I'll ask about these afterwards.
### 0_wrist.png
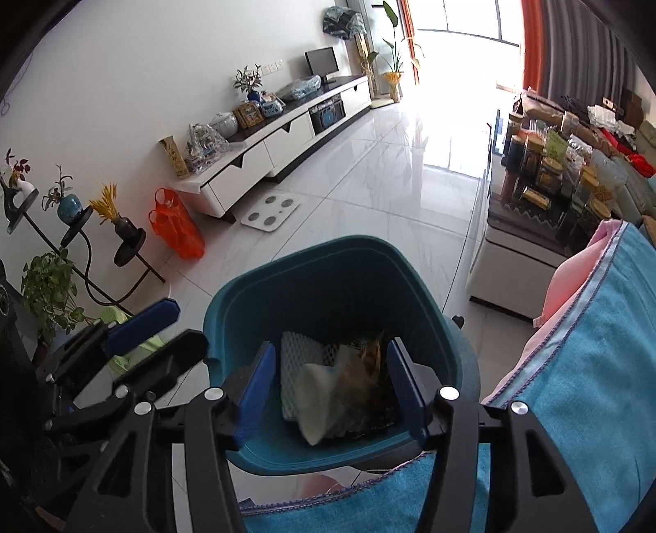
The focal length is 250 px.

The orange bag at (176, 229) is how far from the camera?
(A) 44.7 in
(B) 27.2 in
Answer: A
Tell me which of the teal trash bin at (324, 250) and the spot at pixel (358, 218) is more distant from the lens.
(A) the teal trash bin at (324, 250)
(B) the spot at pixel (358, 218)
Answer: B
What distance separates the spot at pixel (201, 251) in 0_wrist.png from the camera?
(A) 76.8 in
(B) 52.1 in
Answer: B
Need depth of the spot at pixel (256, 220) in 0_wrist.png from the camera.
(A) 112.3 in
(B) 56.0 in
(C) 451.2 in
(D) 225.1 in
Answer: B
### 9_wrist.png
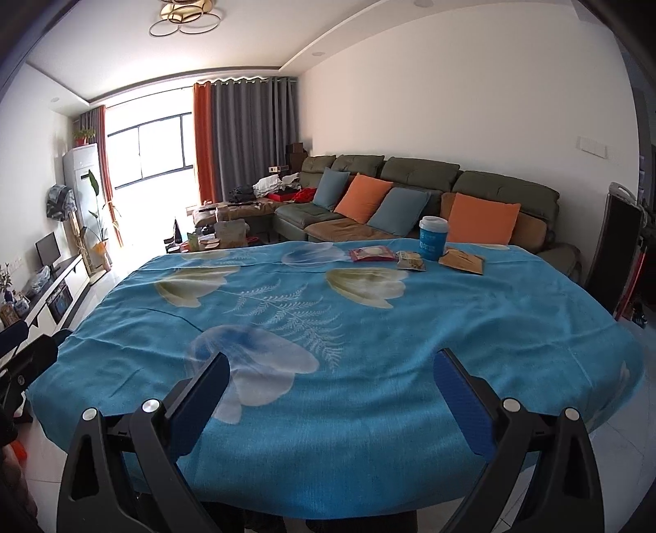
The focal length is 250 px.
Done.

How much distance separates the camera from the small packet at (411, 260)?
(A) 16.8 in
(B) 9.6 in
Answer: A
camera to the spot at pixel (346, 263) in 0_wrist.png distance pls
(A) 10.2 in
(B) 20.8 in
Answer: A
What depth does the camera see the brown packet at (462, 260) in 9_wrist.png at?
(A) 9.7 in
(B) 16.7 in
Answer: B
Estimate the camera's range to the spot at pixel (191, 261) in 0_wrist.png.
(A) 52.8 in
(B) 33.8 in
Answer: A
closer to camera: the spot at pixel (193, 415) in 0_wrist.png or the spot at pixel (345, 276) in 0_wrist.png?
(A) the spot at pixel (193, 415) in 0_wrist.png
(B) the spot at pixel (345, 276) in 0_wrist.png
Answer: A
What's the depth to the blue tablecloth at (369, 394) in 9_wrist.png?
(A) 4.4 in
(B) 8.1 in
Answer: B
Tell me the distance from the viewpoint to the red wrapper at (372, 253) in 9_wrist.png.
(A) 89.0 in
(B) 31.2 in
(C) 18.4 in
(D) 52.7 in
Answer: C
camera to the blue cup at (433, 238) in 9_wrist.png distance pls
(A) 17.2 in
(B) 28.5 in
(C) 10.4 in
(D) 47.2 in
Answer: A
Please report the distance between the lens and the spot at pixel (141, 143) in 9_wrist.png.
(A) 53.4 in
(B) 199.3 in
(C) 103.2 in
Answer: C
